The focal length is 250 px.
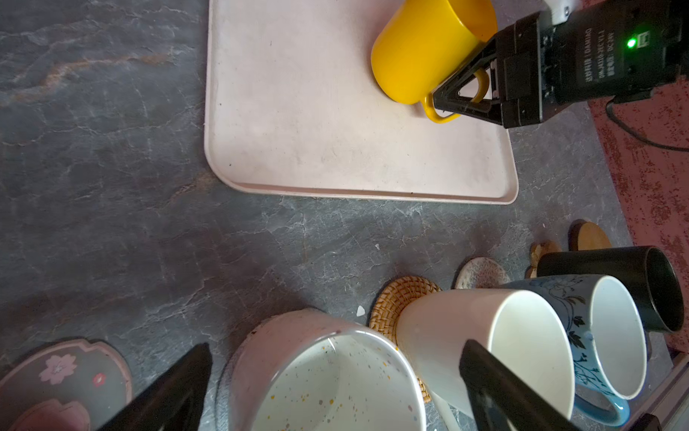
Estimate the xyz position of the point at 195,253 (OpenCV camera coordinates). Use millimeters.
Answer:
(-111, 26, 185)

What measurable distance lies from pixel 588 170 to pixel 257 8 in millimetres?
592

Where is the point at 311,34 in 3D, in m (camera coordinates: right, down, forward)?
(-0.035, -0.179, 0.264)

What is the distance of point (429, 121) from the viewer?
0.317m

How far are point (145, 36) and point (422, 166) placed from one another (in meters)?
0.283

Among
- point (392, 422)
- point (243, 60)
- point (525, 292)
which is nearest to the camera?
point (392, 422)

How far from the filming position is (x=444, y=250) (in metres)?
0.292

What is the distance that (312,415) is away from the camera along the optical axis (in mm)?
185

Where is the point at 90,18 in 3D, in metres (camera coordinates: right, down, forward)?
(-0.192, -0.139, 0.182)

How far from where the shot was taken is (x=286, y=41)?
248 mm

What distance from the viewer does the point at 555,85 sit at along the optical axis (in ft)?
0.615

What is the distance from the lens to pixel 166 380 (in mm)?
74

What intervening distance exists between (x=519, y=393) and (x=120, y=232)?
22.5cm

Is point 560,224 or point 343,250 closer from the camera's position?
point 343,250

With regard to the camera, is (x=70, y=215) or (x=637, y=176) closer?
(x=70, y=215)

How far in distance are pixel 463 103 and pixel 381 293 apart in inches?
7.43

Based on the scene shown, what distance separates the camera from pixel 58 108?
0.165 m

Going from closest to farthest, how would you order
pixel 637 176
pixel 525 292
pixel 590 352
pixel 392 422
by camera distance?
1. pixel 392 422
2. pixel 525 292
3. pixel 590 352
4. pixel 637 176

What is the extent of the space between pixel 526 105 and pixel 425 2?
114 mm

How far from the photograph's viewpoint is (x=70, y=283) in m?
0.152

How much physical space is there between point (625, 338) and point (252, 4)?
43.5cm

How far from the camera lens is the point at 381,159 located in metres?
0.273
